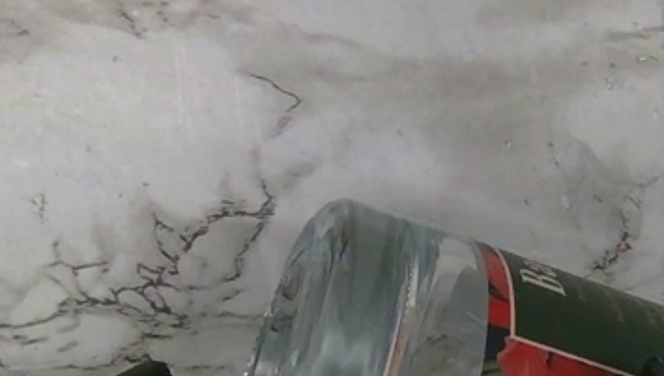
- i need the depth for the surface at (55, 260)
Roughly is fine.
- 21 cm
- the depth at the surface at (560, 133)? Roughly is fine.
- 23 cm
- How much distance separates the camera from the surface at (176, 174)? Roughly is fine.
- 21 cm
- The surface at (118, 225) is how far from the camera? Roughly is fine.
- 21 cm
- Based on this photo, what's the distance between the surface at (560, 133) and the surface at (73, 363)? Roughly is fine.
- 14 cm
